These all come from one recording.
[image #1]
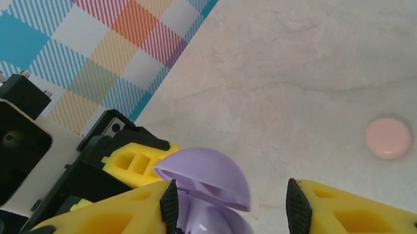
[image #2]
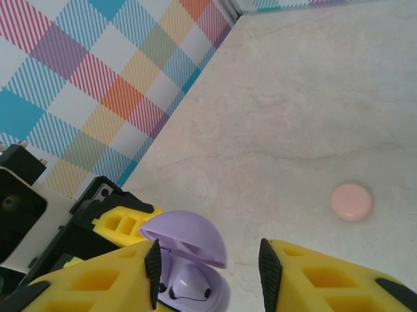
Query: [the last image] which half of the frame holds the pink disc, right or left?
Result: right
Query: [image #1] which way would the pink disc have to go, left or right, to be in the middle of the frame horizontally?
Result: left
